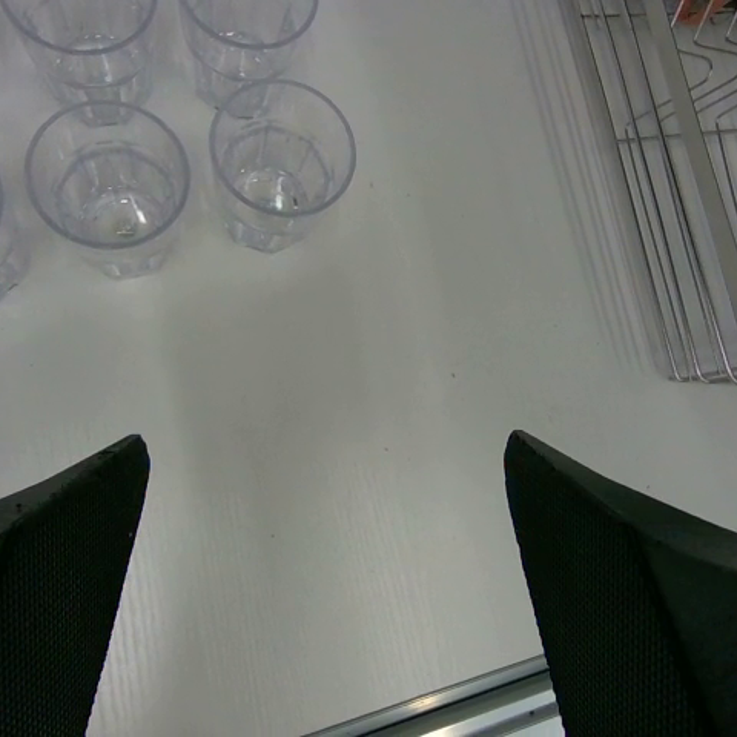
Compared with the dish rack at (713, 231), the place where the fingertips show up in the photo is lower.
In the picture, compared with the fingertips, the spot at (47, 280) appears higher.
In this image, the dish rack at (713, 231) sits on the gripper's right.
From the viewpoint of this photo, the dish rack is 15.0 inches away.
